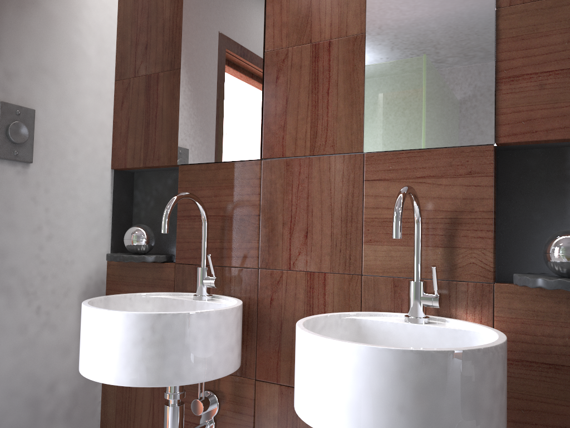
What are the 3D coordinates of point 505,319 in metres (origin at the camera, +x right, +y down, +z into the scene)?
(0.49, 0.24, 1.11)

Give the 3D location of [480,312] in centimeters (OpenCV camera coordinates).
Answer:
(45, 23, 113)

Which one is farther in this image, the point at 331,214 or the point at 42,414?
the point at 42,414

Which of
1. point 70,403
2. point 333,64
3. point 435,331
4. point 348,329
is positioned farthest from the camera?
point 70,403

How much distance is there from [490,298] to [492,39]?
23.5 inches

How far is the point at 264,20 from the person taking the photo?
1464 millimetres

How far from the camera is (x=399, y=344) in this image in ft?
3.73

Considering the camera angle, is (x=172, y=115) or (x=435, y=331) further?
(x=172, y=115)

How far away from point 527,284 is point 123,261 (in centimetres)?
114

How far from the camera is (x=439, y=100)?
120 centimetres

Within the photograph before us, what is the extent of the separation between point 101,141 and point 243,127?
1.86 feet

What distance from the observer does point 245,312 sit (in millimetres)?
1445

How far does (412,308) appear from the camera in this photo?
3.74 feet

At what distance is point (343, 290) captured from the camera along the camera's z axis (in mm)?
1298

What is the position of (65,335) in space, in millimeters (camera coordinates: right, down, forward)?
(-708, 392, 1591)

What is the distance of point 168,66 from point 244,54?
0.31 metres

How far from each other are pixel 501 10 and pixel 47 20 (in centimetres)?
131

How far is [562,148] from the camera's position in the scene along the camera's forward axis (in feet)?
3.84

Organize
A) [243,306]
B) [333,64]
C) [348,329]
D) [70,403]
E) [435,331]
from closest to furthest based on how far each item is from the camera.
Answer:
[435,331] < [348,329] < [333,64] < [243,306] < [70,403]

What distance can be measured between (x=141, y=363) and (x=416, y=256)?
2.22 feet

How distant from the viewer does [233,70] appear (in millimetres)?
1506

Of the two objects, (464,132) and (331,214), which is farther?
(331,214)

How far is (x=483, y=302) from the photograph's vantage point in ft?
3.70
